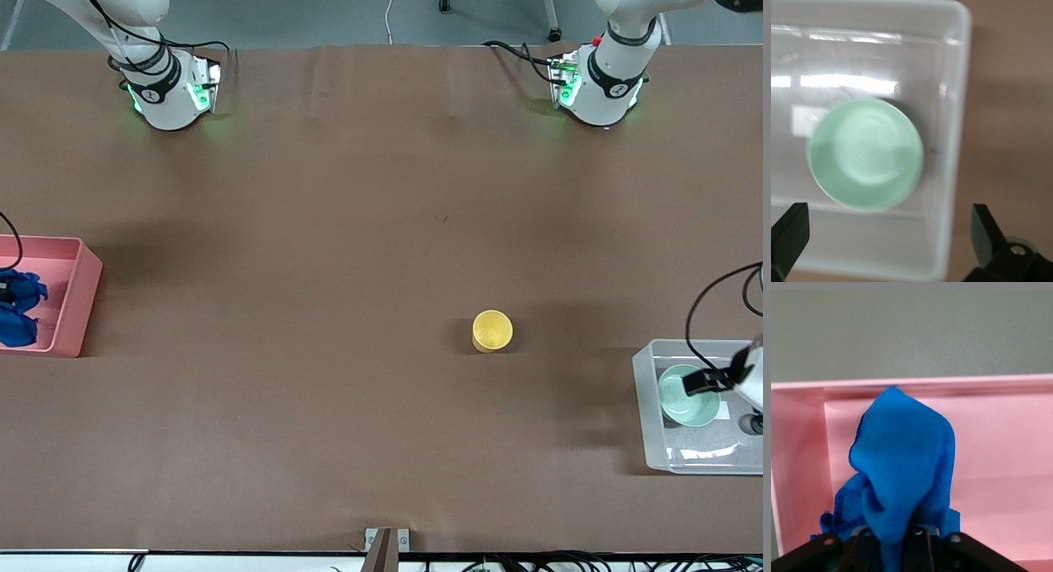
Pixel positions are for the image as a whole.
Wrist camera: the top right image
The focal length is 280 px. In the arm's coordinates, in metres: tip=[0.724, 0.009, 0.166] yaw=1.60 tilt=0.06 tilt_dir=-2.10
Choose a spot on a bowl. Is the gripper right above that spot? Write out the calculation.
Bowl: pixel (866, 156)
Spot straight below the gripper: (905, 161)
Error right in the picture ~ -0.047 m
Error up in the picture ~ 0.005 m
Picture right, in the arm's axes = (cos(yaw), sin(yaw)) = (cos(1.60), sin(1.60)) = (-0.029, 1.000)
Picture up, in the arm's axes = (-sin(yaw), cos(yaw)) = (-1.000, -0.029)
Move = error right * picture right + error up * picture up = -0.047 * (-0.029, 1.000) + 0.005 * (-1.000, -0.029) = (-0.004, -0.047) m
Target = tip + move = (0.724, 0.009) + (-0.004, -0.047) = (0.720, -0.038) m
Distance to move = sqrt((-0.004)**2 + (-0.047)**2) = 0.047 m
Lined up (within 0.02 m)? 0.047 >= 0.02, so no
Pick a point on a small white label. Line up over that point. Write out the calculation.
Small white label: pixel (809, 121)
Spot straight below the gripper: (905, 161)
Error right in the picture ~ -0.114 m
Error up in the picture ~ 0.049 m
Picture right, in the arm's axes = (cos(yaw), sin(yaw)) = (cos(1.60), sin(1.60)) = (-0.029, 1.000)
Picture up, in the arm's axes = (-sin(yaw), cos(yaw)) = (-1.000, -0.029)
Move = error right * picture right + error up * picture up = -0.114 * (-0.029, 1.000) + 0.049 * (-1.000, -0.029) = (-0.046, -0.115) m
Target = tip + move = (0.724, 0.009) + (-0.046, -0.115) = (0.678, -0.106) m
Distance to move = sqrt((-0.046)**2 + (-0.115)**2) = 0.124 m
Already lined up (within 0.02 m)? 0.124 >= 0.02, so no
